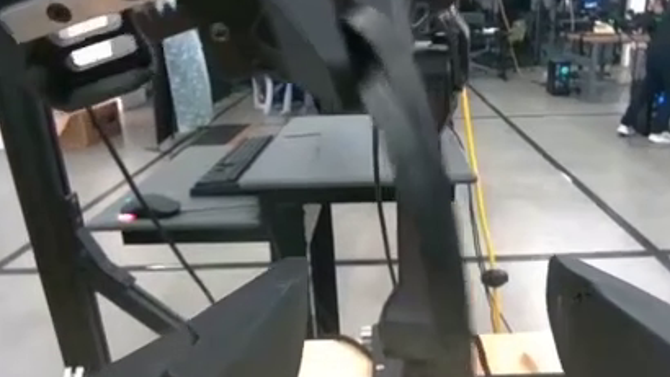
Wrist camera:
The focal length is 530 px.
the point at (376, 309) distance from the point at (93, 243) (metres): 2.0
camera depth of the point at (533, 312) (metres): 2.3
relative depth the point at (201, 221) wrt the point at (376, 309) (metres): -1.3
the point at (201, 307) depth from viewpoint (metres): 2.5
